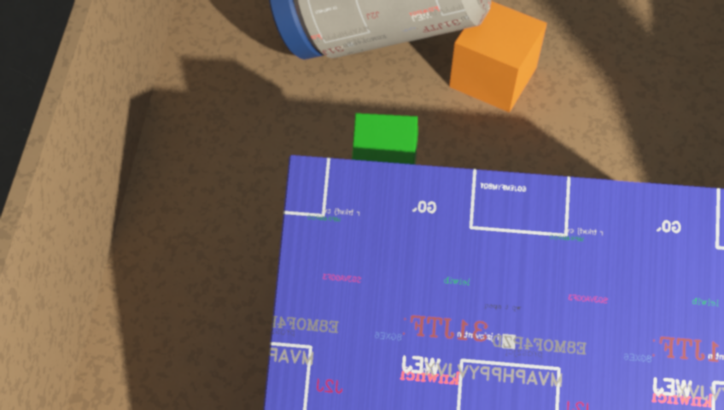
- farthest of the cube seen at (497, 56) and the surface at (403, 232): The cube seen at (497, 56)
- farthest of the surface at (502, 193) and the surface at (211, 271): The surface at (211, 271)
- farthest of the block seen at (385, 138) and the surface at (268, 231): The surface at (268, 231)
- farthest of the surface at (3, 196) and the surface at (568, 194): The surface at (3, 196)
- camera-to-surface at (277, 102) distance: 58 cm
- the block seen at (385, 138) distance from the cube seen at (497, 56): 14 cm
